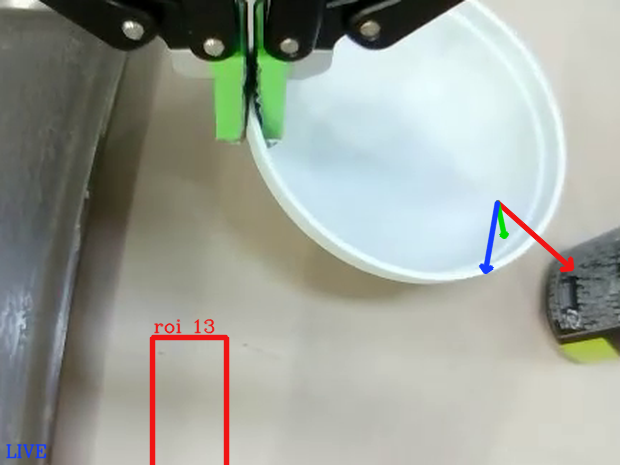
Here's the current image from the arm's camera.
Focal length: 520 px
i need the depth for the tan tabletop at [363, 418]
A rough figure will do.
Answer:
about 18 cm
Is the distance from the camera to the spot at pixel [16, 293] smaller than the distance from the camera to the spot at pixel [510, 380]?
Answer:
yes
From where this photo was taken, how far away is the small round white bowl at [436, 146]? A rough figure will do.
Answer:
about 18 cm
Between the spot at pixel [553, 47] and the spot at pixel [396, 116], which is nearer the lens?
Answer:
the spot at pixel [396, 116]
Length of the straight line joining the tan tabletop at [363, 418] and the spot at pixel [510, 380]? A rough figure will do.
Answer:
about 6 cm
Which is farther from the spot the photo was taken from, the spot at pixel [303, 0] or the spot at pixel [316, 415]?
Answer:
the spot at pixel [316, 415]
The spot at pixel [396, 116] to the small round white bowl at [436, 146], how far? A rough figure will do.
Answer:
about 2 cm
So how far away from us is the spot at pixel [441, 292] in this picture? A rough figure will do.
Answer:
about 20 cm
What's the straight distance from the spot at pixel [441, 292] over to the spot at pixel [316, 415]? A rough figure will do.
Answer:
about 7 cm
